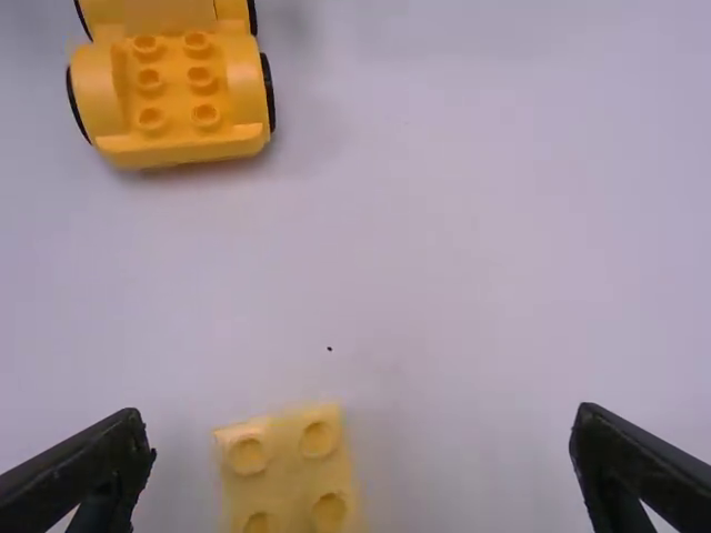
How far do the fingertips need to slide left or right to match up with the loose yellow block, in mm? Maybe 16 mm left.
